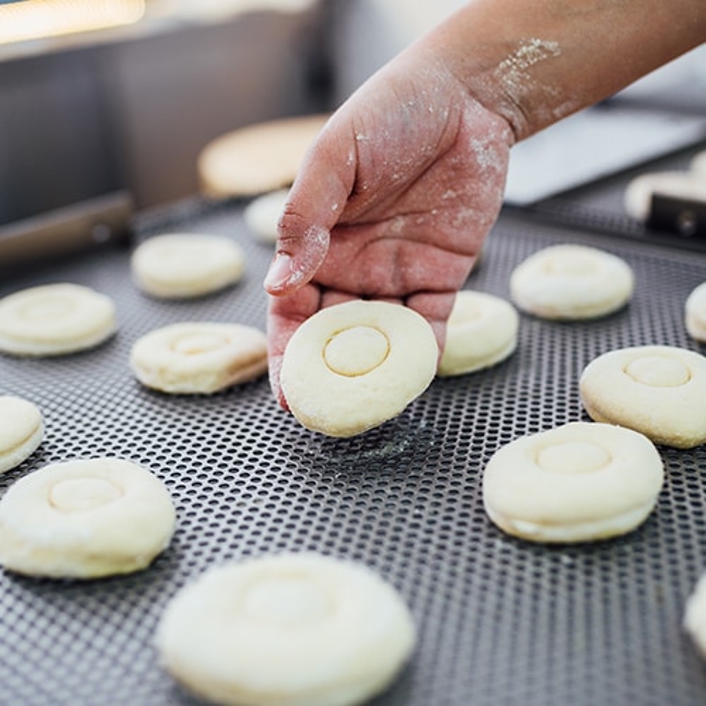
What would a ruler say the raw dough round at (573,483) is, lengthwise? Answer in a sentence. The physical length of the raw dough round at (573,483) comes to roughly 7.4cm.
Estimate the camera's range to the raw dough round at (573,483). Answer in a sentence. Relative to the camera, the raw dough round at (573,483) sits at a depth of 56.9cm.
